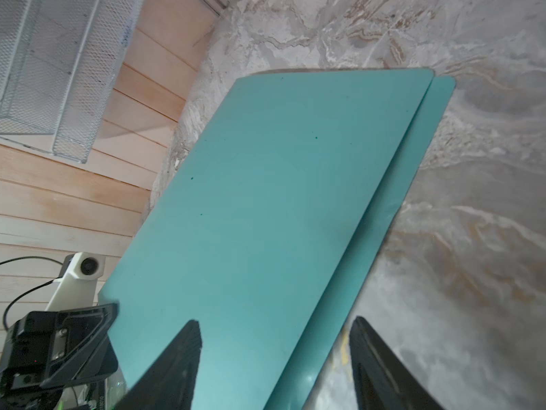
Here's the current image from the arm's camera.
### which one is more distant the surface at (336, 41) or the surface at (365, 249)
the surface at (336, 41)

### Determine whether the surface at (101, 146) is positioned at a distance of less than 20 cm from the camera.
no

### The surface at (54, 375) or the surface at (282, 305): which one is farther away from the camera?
the surface at (54, 375)

